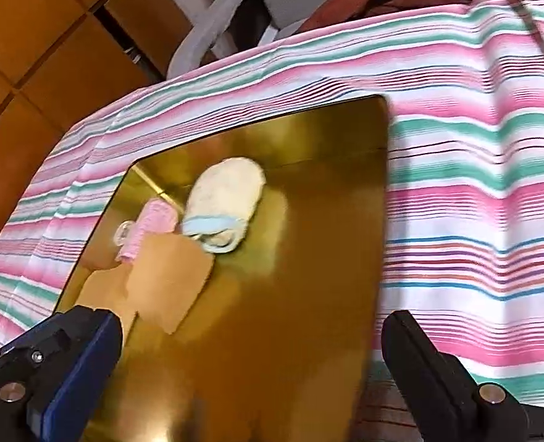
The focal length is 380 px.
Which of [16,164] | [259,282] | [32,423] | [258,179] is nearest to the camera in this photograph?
[32,423]

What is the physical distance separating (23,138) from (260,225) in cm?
85.6

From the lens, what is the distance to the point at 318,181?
29.6cm

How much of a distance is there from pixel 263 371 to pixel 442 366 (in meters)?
0.164

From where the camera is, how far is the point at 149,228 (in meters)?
0.328

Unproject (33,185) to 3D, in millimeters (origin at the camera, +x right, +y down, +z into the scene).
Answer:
(-526, -75, 717)

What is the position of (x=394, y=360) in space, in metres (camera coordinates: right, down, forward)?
(0.035, 0.040, 0.100)

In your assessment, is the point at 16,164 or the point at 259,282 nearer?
the point at 259,282

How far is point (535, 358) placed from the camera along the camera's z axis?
0.495ft

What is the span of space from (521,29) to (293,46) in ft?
0.920

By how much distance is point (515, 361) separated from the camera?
158mm

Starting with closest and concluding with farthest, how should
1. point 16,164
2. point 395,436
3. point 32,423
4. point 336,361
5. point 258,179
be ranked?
point 32,423
point 395,436
point 336,361
point 258,179
point 16,164

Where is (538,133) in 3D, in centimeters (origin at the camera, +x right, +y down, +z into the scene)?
(18.8, -5.9, 21.3)

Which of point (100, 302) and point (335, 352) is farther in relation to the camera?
point (100, 302)

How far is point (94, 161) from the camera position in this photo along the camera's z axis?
0.576 m

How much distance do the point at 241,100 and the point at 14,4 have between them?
0.888 m

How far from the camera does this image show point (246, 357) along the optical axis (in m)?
0.239

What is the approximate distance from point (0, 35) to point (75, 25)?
0.263 meters

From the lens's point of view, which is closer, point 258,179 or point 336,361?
point 336,361

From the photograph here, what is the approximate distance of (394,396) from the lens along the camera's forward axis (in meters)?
0.177

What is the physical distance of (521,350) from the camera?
159mm

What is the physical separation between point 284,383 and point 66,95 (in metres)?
1.041

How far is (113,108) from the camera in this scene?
2.244 ft
